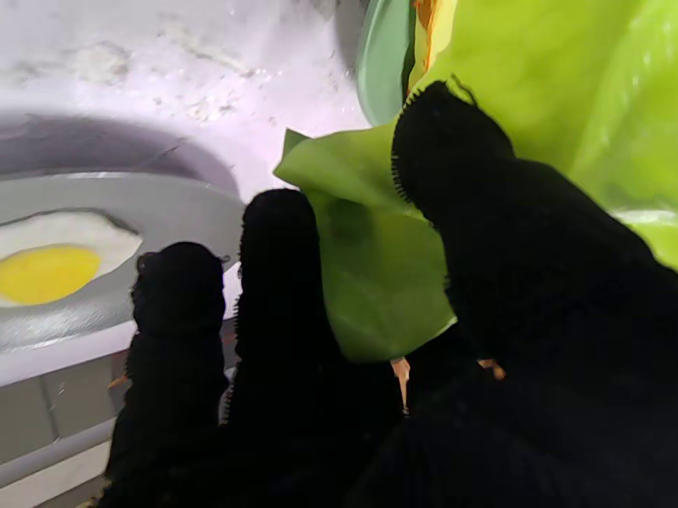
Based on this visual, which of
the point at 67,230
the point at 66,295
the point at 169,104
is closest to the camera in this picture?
the point at 169,104

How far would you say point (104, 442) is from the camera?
0.402m

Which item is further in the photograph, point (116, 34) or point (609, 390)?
point (116, 34)

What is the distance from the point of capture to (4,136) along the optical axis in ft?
0.401

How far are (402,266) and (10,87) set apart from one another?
12.3 cm

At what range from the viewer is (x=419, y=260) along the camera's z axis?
0.327ft

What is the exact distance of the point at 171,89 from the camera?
0.135m

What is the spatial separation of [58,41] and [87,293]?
14.8 centimetres

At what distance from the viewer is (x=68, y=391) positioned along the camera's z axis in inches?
15.65

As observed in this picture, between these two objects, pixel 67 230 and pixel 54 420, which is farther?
pixel 54 420

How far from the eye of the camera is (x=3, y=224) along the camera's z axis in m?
0.141

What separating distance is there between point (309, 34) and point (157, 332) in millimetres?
114

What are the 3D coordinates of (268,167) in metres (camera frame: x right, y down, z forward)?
(-0.038, -0.047, 0.207)

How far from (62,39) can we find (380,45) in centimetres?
9.9

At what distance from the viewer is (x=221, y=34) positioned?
12.4 cm

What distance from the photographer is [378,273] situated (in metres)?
0.101

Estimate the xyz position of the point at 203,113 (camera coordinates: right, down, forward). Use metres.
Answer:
(-0.053, -0.055, 0.151)

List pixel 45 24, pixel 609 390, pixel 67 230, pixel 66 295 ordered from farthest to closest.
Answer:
pixel 66 295
pixel 67 230
pixel 45 24
pixel 609 390

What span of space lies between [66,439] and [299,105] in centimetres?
41.9

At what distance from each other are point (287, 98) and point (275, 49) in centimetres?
2.7

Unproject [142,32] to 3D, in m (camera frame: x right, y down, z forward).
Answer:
(-0.058, -0.065, 0.113)

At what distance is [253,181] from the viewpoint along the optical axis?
0.212m

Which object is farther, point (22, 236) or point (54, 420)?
point (54, 420)
